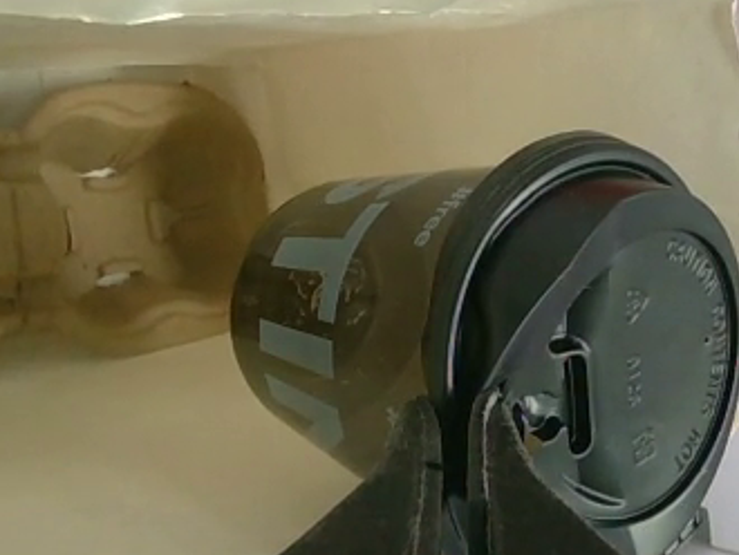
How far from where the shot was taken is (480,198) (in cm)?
14.9

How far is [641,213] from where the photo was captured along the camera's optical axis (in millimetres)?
156

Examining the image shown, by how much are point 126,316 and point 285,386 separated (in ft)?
0.596

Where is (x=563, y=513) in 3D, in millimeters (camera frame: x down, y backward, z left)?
(25, -91, -20)

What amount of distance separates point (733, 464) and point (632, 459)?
26.32 inches

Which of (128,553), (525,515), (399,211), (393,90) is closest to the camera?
(525,515)

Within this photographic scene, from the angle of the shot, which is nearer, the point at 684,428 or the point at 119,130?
the point at 684,428

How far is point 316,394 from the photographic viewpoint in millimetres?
183

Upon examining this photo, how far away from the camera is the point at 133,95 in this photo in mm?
374

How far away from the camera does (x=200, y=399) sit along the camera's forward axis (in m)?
0.343

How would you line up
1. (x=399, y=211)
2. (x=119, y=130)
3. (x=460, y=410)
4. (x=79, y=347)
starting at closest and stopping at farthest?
(x=460, y=410)
(x=399, y=211)
(x=79, y=347)
(x=119, y=130)

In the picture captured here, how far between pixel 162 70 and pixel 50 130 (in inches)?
2.11

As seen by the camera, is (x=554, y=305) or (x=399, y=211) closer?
(x=554, y=305)

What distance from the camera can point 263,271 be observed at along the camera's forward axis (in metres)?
0.208

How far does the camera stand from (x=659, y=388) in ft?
0.557

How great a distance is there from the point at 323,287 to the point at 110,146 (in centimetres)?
23.0

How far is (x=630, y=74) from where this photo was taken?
0.768ft

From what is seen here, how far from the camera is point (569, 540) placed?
8.3cm

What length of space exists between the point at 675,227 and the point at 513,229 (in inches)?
1.43

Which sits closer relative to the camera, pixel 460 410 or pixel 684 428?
pixel 460 410

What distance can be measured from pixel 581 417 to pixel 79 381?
0.770ft

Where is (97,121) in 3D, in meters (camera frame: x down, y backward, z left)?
(-0.063, -0.374, 0.110)

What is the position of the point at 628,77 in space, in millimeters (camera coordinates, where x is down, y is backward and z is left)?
(-55, -235, -71)
